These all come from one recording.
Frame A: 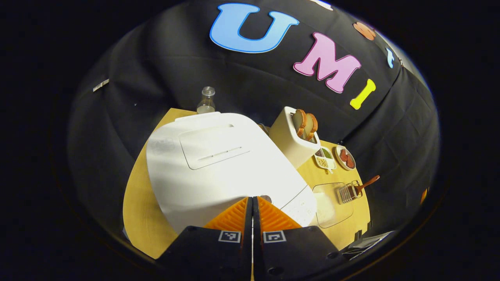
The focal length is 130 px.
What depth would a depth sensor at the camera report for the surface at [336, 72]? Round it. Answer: About 16 inches
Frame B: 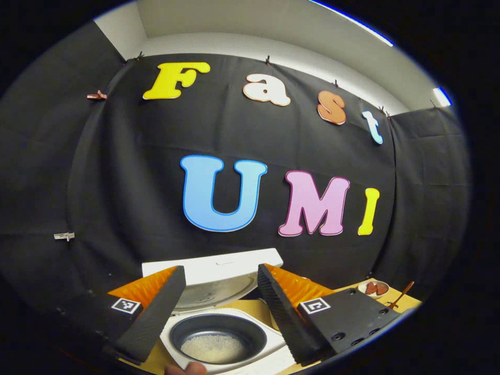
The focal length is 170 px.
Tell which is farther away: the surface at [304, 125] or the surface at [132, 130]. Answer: The surface at [304, 125]
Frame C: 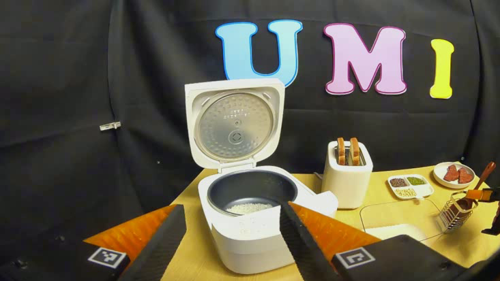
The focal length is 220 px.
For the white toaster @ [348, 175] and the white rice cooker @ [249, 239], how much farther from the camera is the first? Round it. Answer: About 9 inches
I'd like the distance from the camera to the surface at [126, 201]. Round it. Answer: About 37 inches
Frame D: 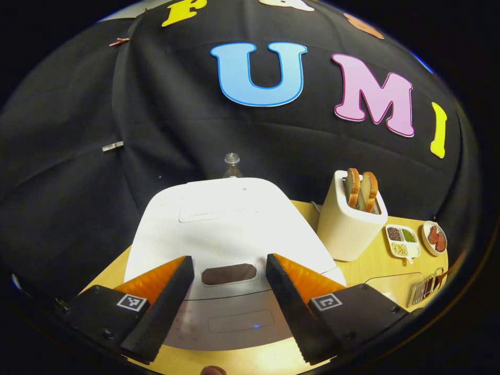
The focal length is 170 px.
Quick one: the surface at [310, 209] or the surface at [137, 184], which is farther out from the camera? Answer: The surface at [137, 184]
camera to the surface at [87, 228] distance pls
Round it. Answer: About 18 inches
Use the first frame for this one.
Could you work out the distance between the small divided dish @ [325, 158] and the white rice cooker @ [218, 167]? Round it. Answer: About 24 inches
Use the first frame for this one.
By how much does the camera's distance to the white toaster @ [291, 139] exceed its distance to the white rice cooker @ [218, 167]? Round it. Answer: About 8 inches
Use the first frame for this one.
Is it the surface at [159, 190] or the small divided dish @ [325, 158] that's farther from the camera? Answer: The small divided dish @ [325, 158]
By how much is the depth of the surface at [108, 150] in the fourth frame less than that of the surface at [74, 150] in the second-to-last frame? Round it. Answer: 4 inches
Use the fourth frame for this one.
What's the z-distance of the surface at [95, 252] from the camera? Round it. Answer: About 19 inches
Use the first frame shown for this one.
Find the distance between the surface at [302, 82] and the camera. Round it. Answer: About 19 inches
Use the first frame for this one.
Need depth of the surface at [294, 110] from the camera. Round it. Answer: About 20 inches
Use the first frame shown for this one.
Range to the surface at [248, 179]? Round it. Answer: About 7 inches
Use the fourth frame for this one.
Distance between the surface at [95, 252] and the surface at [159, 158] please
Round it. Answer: About 26 inches
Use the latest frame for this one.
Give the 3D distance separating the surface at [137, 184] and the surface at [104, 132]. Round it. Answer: About 14 inches
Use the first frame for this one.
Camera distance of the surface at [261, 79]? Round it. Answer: About 18 inches
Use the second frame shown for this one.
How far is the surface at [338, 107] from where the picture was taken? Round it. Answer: About 32 inches
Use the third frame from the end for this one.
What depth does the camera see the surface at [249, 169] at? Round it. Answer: About 25 inches
